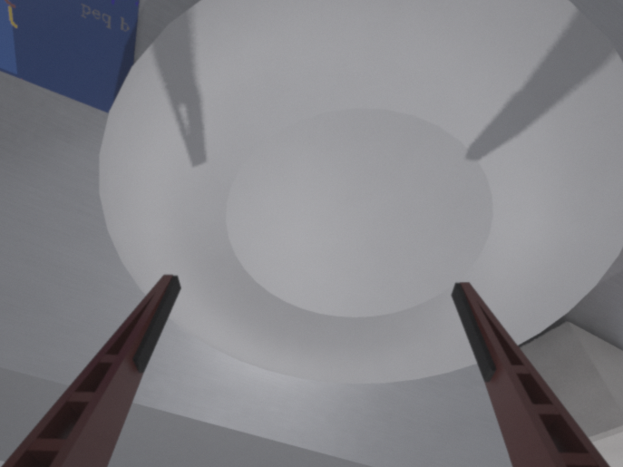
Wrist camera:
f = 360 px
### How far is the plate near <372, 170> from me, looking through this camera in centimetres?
11.6

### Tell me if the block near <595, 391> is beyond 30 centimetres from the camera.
no

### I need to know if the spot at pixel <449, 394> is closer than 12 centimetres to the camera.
no

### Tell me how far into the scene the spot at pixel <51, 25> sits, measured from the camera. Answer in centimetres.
9.7

